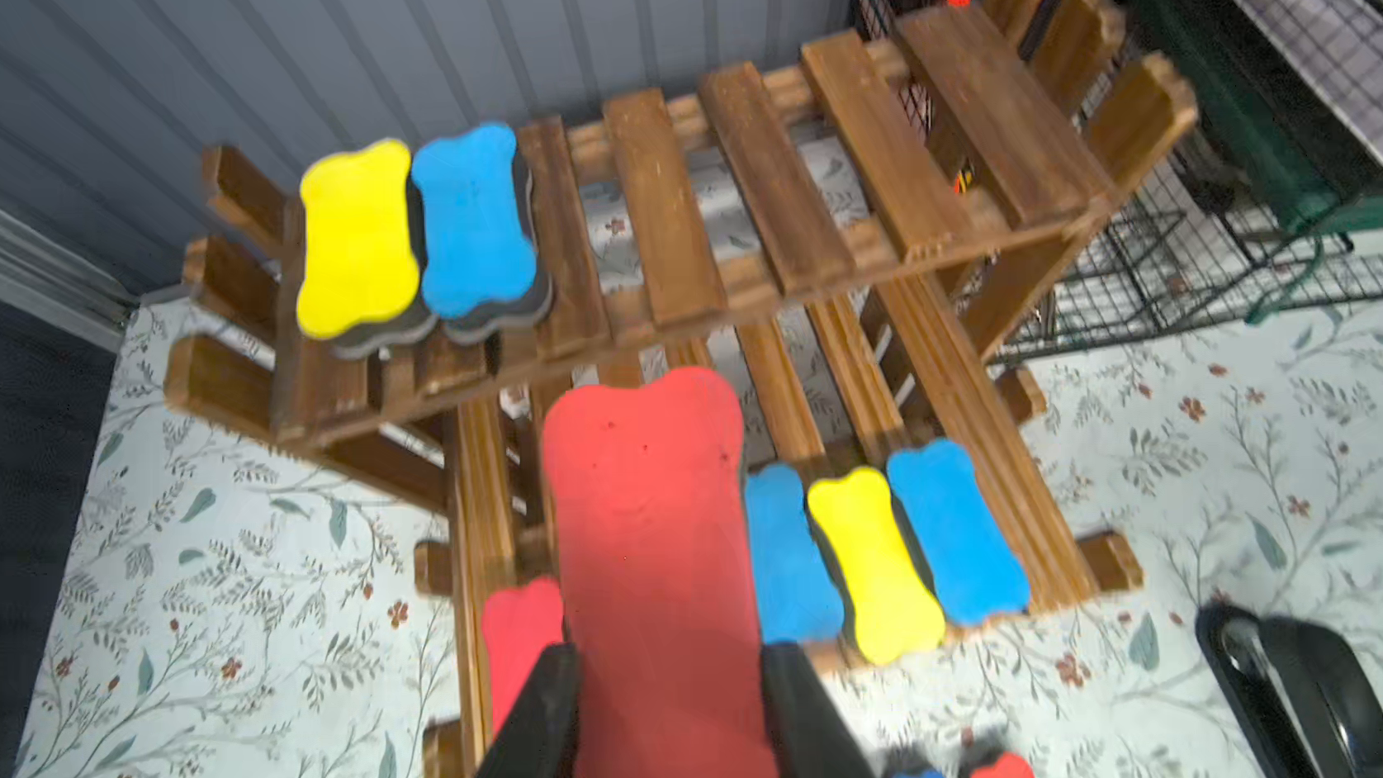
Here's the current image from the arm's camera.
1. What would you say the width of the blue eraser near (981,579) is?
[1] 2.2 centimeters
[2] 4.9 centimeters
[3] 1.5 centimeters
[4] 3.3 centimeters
4
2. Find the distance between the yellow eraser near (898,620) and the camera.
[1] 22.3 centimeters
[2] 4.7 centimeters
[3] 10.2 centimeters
1
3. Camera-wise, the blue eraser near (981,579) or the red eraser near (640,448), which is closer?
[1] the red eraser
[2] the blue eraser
1
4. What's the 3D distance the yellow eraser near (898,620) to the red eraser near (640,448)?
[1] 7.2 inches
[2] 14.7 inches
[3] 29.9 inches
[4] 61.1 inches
1
